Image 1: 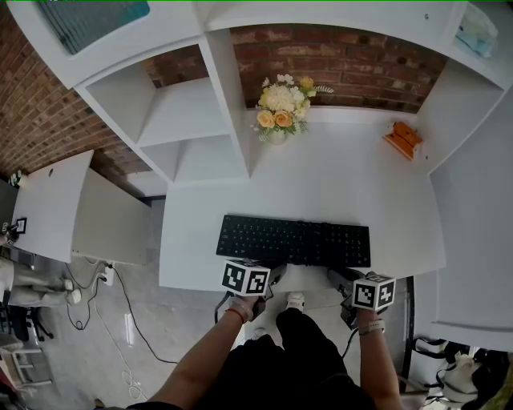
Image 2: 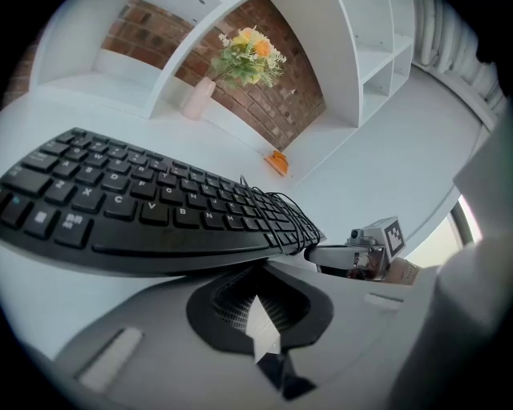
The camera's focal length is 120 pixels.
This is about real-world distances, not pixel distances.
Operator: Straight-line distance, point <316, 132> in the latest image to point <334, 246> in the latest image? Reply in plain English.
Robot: The distance of point <316, 132> in the latest image from point <334, 246> in the latest image is about 71.5 centimetres.
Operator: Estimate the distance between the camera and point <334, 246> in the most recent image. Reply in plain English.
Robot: The distance between the camera and point <334, 246> in the most recent image comes out to 17.7 centimetres.
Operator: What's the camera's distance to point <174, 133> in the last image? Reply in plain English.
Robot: The camera is separated from point <174, 133> in the last image by 19.3 centimetres.
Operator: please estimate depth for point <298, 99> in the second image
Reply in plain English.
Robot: Point <298, 99> in the second image is at a depth of 55.3 centimetres.
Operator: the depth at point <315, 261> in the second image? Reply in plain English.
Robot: The range from the camera to point <315, 261> in the second image is 17.3 centimetres.
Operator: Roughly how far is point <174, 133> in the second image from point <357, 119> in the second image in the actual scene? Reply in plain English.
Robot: The actual distance between point <174, 133> in the second image and point <357, 119> in the second image is close to 76.7 centimetres.
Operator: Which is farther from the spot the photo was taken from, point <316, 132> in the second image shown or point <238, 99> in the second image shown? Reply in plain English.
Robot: Given point <316, 132> in the second image shown and point <238, 99> in the second image shown, the farther one from the lens is point <316, 132> in the second image shown.
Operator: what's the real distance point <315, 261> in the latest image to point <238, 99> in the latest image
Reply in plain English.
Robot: The 3D distance between point <315, 261> in the latest image and point <238, 99> in the latest image comes to 65.5 centimetres.
